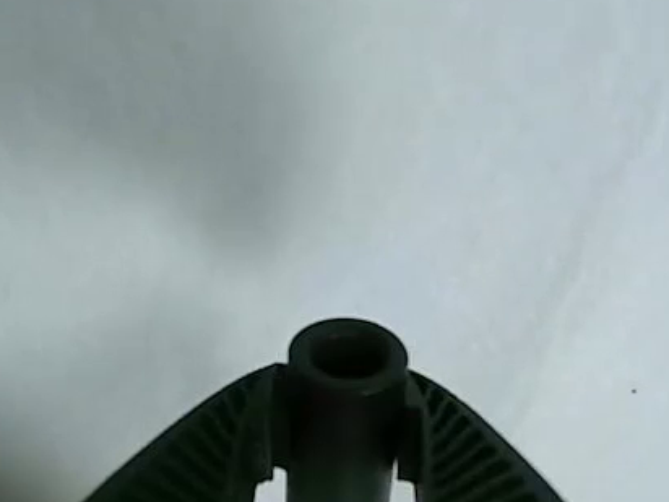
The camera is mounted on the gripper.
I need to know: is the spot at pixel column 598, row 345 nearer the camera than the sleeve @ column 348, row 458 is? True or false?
False.

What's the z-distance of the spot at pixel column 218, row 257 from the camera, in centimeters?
Estimated at 16.9 centimeters.

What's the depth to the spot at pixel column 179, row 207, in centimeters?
Roughly 16.6 centimeters.

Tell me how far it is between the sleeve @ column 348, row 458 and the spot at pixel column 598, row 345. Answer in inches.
I get 3.1 inches.

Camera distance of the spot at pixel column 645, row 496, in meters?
Its depth is about 0.186 meters.

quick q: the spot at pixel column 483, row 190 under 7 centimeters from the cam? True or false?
False.

